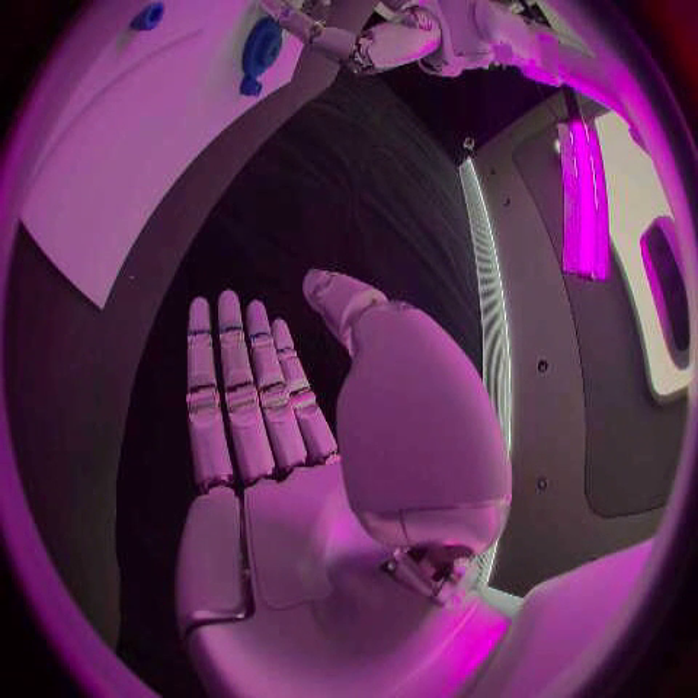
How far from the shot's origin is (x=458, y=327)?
1.244 m

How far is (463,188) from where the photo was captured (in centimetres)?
180.9

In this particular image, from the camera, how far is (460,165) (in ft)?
6.111
